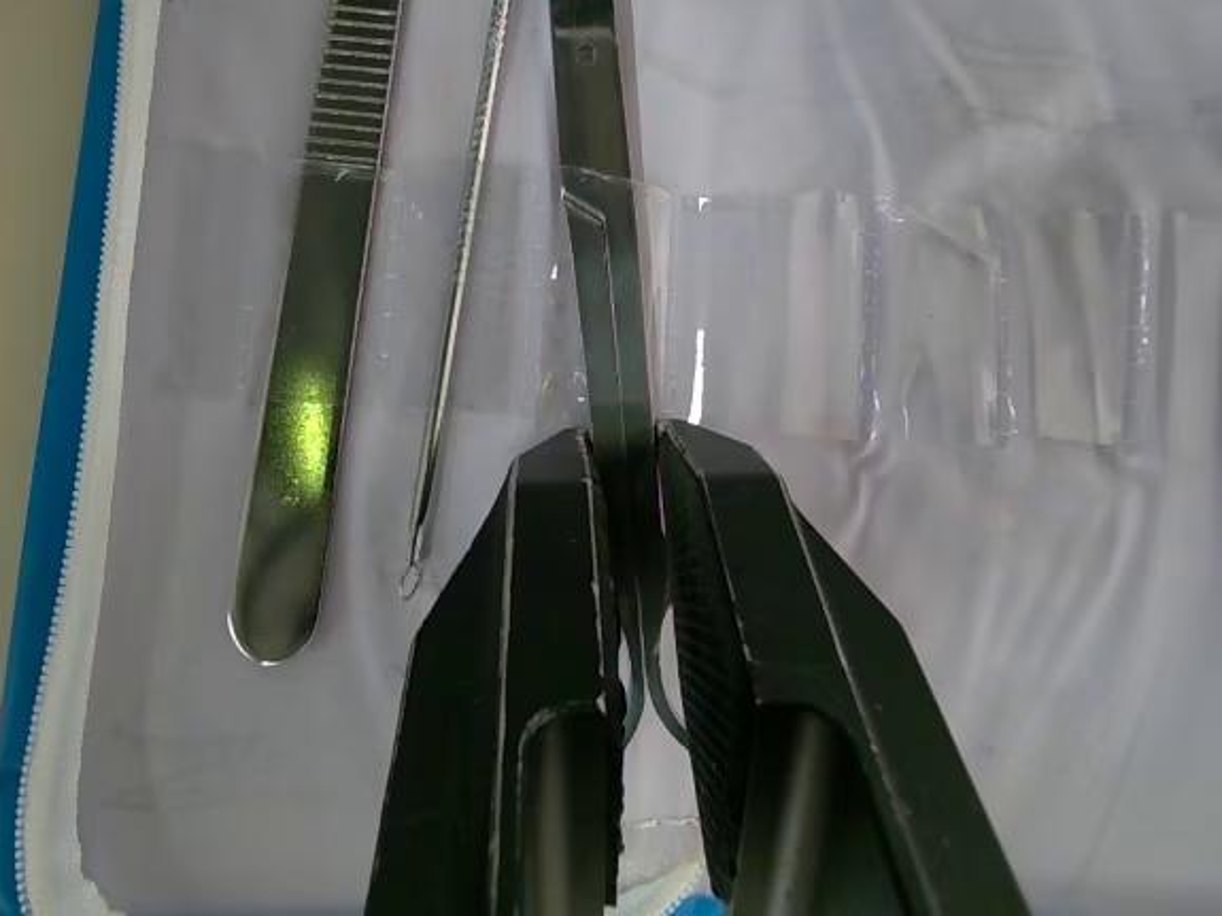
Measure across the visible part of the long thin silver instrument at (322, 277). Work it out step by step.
True span ≈ 1.1 cm
Endpoints: (287, 272), (363, 284)
Span in pixels = √((363 − 287)² + (284 − 272)²) = 77 px
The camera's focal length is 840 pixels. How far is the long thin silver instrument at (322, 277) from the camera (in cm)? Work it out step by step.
Distance from the camera = focal length × true span ÷ span in pixels = 840 × 1.1 ÷ 77 = 12.0 cm
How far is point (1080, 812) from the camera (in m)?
0.13
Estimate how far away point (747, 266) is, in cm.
12.7
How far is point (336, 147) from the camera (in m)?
0.12
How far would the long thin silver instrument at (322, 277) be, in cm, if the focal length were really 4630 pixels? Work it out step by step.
Distance from the camera = focal length × true span ÷ span in pixels = 4630 × 1.1 ÷ 77 = 66.1 cm
